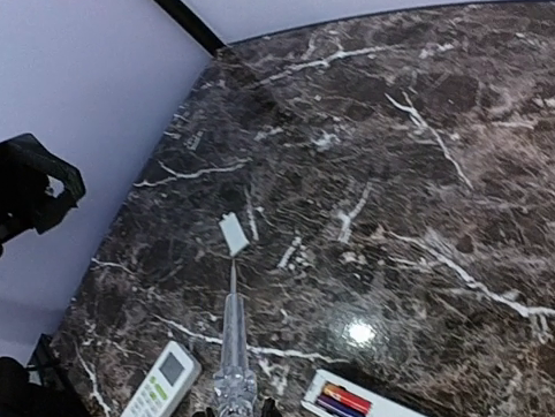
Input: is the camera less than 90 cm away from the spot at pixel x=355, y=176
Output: Yes.
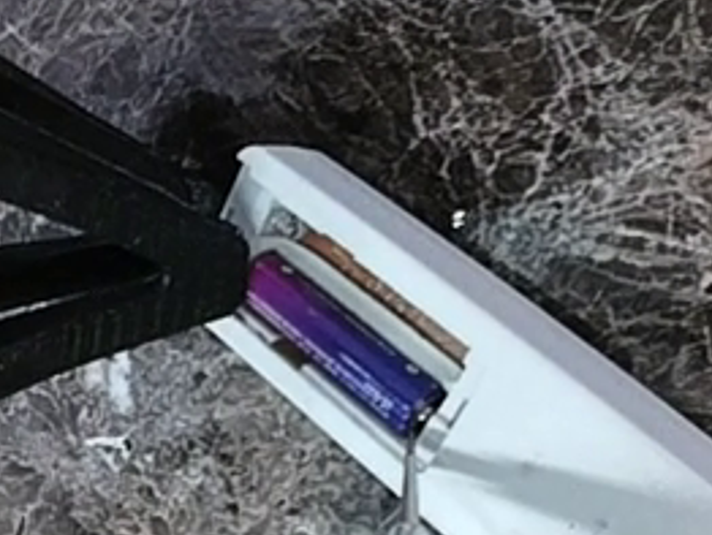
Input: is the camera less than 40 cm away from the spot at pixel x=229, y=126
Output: Yes.
